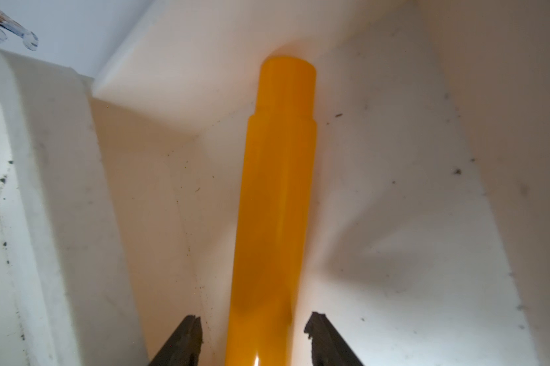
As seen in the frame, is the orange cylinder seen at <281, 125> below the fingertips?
no

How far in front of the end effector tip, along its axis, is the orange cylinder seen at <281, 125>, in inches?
1.4

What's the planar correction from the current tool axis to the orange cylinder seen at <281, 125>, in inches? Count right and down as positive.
0.4, -2.8

